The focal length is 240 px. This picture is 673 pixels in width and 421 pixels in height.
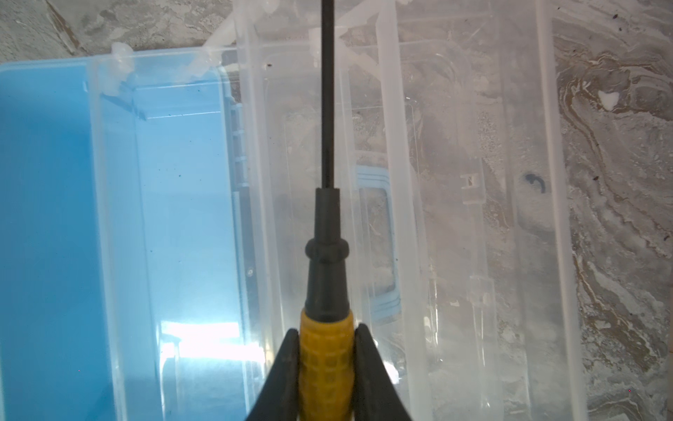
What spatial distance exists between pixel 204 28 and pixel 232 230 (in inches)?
6.97

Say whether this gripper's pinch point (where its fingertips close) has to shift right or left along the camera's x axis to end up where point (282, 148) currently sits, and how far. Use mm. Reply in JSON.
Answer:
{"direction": "left", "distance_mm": 34}

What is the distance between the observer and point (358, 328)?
0.293 feet

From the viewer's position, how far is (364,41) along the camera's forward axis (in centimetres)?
22.2

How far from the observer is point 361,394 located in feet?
0.227

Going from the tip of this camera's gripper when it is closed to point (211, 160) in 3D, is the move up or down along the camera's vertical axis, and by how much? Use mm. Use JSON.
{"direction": "up", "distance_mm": 90}

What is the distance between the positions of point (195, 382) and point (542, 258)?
34.1cm

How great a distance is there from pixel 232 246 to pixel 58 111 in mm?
159

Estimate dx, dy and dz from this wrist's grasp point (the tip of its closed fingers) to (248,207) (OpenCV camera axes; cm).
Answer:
(-6.5, -5.0, 12.2)

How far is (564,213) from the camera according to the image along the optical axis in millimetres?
225

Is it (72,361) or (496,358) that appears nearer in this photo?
(72,361)

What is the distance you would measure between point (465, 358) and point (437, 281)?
0.072 metres

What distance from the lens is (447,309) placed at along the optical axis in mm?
221

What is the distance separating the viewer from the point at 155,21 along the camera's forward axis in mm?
217

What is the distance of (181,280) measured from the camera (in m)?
0.213

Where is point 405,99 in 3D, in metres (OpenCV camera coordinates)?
(0.081, -0.095, 0.222)

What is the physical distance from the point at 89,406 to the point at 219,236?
0.154 m

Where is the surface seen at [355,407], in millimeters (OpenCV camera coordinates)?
(12, 63, 78)

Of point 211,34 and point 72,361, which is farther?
point 211,34

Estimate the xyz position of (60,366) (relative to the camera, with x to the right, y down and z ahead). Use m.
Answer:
(-0.186, 0.107, 0.168)

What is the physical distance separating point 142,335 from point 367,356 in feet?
0.756

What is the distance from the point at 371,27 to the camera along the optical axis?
0.222 metres

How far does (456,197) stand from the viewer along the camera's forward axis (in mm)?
223

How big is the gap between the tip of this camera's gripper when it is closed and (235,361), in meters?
0.164
